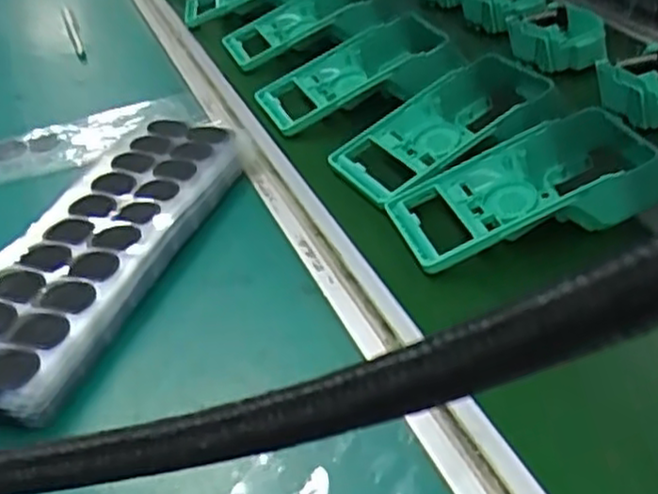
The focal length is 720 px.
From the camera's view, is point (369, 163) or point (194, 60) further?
point (194, 60)

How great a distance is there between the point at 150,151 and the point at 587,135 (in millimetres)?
328

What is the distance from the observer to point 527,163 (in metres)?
0.52

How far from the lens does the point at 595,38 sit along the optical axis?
0.68m

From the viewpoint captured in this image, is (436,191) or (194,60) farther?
(194,60)

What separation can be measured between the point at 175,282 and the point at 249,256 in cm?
5.5

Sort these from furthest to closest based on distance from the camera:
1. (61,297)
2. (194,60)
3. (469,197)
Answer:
(194,60), (469,197), (61,297)

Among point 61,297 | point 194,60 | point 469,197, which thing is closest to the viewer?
point 61,297

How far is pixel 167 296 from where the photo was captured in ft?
1.50

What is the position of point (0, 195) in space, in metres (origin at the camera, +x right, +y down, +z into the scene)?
(-0.268, -0.042, 0.588)

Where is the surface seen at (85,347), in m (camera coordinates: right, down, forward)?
(-0.136, 0.056, 0.403)

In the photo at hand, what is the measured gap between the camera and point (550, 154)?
0.52m

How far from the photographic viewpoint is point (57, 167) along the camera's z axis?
605mm

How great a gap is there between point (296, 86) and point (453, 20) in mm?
210

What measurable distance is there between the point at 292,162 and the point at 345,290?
0.19m

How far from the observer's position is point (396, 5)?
2.668 ft

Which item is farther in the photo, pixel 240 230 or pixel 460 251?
pixel 240 230

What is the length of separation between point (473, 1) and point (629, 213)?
383mm

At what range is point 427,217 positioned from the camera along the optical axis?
0.51 metres

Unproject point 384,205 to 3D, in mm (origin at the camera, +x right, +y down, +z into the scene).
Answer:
(40, -30, 516)

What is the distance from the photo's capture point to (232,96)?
2.462 ft

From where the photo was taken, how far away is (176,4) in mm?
1035

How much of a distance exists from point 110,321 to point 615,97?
0.44 meters
